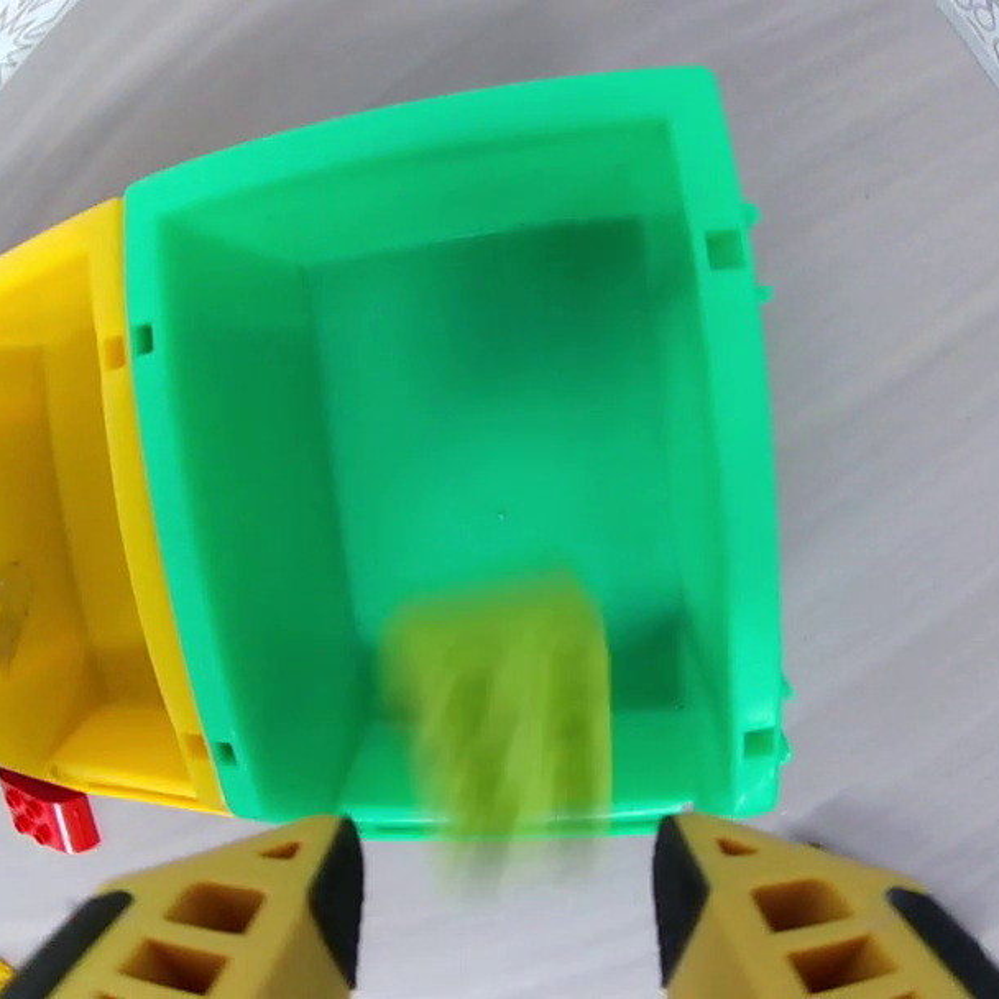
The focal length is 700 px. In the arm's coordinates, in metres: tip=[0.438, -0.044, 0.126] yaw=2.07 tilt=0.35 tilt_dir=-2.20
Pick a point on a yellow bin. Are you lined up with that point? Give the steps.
Yellow bin: at (28, 546)
Where the gripper would land: (588, 616)
Gap right in the picture: about -0.192 m
Gap up in the picture: about 0.019 m
Picture right, in the arm's axes = (cos(yaw), sin(yaw)) = (cos(2.07), sin(2.07)) = (-0.479, 0.878)
Picture up, in the arm's axes = (-sin(yaw), cos(yaw)) = (-0.878, -0.479)
Move = gap right * picture right + gap up * picture up = -0.192 * (-0.479, 0.878) + 0.019 * (-0.878, -0.479) = (0.075, -0.178) m
Goal = tip + move = (0.438, -0.044) + (0.075, -0.178) = (0.513, -0.222) m
Distance to move = sqrt(0.075^2 + (-0.178)^2) = 0.193 m
Lined up (within 0.02 m)? 0.193 >= 0.02, so no
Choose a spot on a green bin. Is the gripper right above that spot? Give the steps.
Green bin: at (449, 334)
Where the gripper would land: (588, 616)
Gap right in the picture: about -0.038 m
Gap up in the picture: about 0.080 m
Picture right, in the arm's axes = (cos(yaw), sin(yaw)) = (cos(2.07), sin(2.07)) = (-0.479, 0.878)
Picture up, in the arm's axes = (-sin(yaw), cos(yaw)) = (-0.878, -0.479)
Move = gap right * picture right + gap up * picture up = -0.038 * (-0.479, 0.878) + 0.080 * (-0.878, -0.479) = (-0.052, -0.072) m
Goal = tip + move = (0.438, -0.044) + (-0.052, -0.072) = (0.386, -0.116) m
Distance to move = sqrt((-0.052)^2 + (-0.072)^2) = 0.089 m
Lined up (within 0.02 m)? 0.089 >= 0.02, so no
